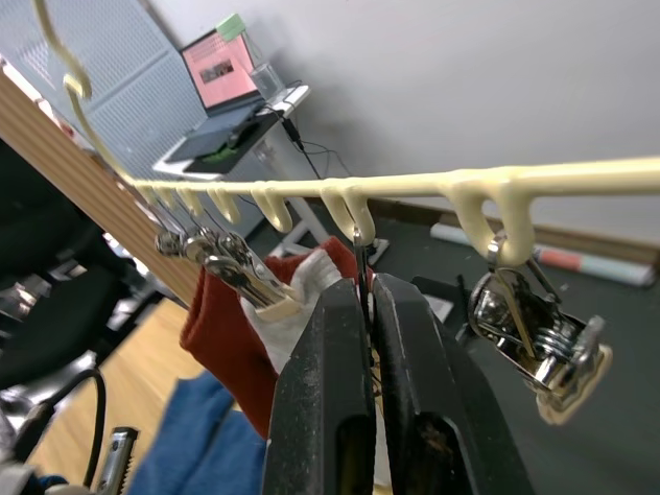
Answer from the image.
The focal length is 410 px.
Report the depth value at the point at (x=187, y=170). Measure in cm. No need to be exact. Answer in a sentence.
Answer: Measured from the camera, the point at (x=187, y=170) is 114 centimeters away.
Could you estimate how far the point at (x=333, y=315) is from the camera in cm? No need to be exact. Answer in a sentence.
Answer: The photo places the point at (x=333, y=315) at a depth of 8 centimeters.
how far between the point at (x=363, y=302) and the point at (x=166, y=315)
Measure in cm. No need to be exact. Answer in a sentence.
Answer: The 3D distance between the point at (x=363, y=302) and the point at (x=166, y=315) comes to 58 centimeters.
